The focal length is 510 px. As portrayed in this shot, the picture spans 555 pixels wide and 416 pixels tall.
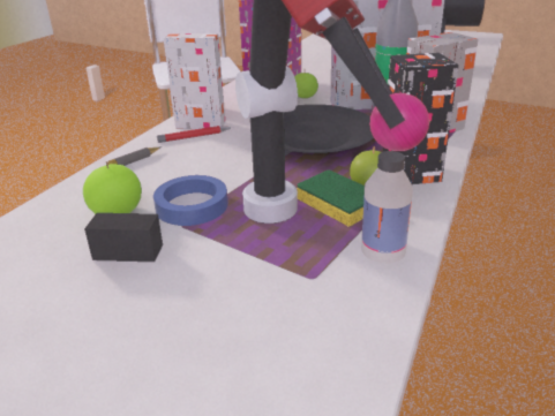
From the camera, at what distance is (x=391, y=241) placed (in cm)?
60.5

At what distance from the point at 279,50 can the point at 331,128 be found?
0.413 m

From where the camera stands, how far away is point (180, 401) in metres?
0.464

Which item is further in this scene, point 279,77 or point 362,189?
point 362,189

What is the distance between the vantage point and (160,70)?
2723 mm

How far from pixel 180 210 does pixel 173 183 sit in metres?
0.079

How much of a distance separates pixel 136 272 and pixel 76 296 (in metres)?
0.070

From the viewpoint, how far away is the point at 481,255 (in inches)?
79.30

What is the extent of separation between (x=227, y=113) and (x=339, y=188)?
0.430 metres

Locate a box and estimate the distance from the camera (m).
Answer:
(195, 80), 0.948 m

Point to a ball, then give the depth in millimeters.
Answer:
(404,130), 355 millimeters

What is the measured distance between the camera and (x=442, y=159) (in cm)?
76.6

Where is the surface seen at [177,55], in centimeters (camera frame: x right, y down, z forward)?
(-18.4, -27.9, 92.8)

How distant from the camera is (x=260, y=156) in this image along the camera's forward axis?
66.4cm

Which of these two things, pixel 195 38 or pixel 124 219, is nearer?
pixel 124 219

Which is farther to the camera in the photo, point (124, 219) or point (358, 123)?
point (358, 123)

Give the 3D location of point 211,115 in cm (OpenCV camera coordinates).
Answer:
(-12.7, -17.8, 98.2)

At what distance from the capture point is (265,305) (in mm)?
565

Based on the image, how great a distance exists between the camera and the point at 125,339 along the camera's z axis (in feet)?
1.739
